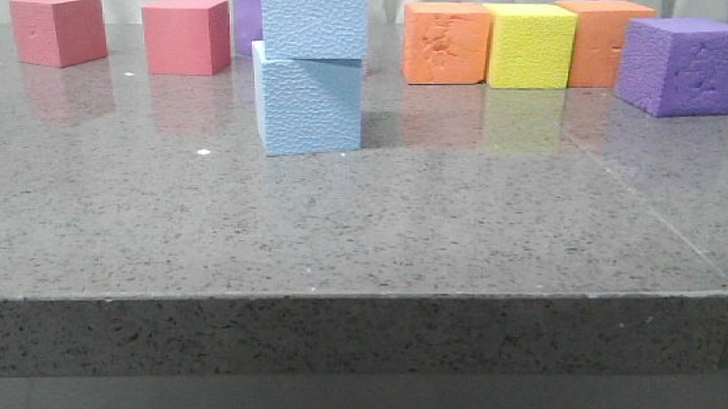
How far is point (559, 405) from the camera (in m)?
0.300
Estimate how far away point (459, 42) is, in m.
0.530
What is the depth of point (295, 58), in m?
0.372
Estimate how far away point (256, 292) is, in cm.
25.6
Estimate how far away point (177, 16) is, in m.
0.566
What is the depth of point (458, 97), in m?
0.546
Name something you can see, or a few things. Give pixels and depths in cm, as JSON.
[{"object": "large purple foam cube", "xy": [669, 66], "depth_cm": 44.3}, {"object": "yellow foam cube", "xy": [530, 43], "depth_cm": 51.7}]
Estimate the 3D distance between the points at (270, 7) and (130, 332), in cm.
19.7
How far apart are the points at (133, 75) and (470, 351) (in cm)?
73.4
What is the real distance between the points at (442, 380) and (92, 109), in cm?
48.4
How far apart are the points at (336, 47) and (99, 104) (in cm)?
37.0
